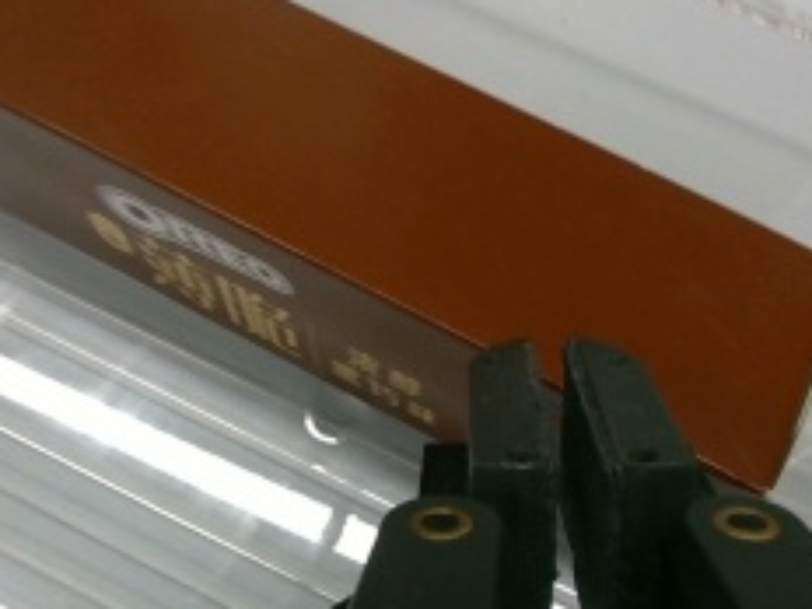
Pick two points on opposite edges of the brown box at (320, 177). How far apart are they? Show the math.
Physical size ~ 6.7 cm
Endpoints: (247, 333), (383, 45)
Apparent size = sqrt((383 - 247)**2 + (333 - 45)**2) = 318 px
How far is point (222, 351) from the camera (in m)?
0.176
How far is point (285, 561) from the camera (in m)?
0.159
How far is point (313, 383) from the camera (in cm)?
17.5
